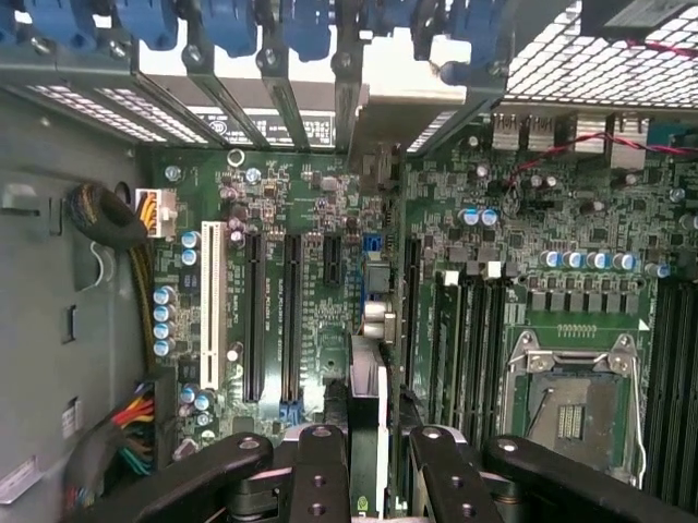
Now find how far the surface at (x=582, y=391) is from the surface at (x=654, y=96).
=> The real-world distance between the surface at (x=654, y=96) and the surface at (x=582, y=391) is approximately 153 millimeters.
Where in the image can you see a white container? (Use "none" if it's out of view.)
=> none
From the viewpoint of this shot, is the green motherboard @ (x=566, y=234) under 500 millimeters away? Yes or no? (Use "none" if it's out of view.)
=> Yes
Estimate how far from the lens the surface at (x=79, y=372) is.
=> Along the camera's viewing axis, the surface at (x=79, y=372) is 177 millimeters out.
